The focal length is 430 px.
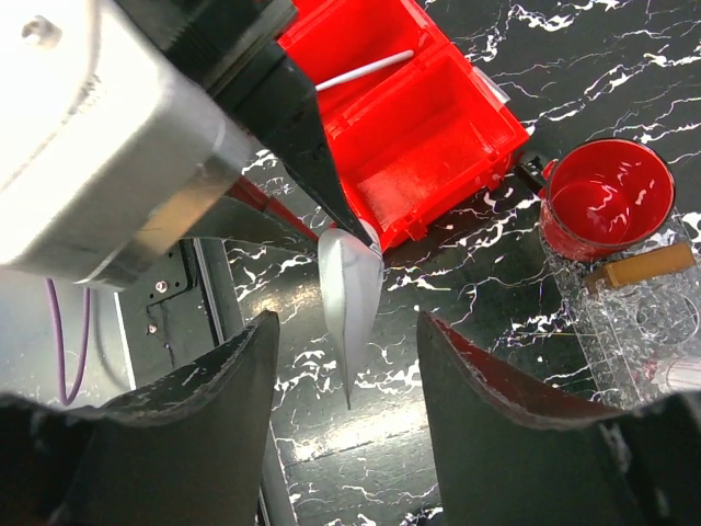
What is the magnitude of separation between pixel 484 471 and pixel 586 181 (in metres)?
0.394

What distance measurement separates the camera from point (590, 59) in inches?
16.97

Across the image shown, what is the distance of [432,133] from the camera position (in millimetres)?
464

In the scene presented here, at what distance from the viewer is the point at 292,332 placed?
481 mm

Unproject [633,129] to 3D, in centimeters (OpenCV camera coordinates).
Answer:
(26.9, -13.3, 40.9)

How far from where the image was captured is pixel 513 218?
430 mm

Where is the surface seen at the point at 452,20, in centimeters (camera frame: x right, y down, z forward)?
(11.1, -28.0, 48.2)

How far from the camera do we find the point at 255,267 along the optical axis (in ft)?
1.666

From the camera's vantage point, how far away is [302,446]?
0.457m

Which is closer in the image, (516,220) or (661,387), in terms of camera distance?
(661,387)

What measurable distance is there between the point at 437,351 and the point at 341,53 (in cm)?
46.6

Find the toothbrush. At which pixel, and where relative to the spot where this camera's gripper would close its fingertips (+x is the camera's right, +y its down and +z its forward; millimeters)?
(367, 68), offset (16, -241, 327)

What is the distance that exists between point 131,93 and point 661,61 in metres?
0.511

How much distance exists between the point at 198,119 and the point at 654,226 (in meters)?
0.350

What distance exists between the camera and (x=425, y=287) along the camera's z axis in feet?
1.458

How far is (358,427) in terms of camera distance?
44.2 centimetres

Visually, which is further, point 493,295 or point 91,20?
point 493,295

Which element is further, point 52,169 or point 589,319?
point 589,319
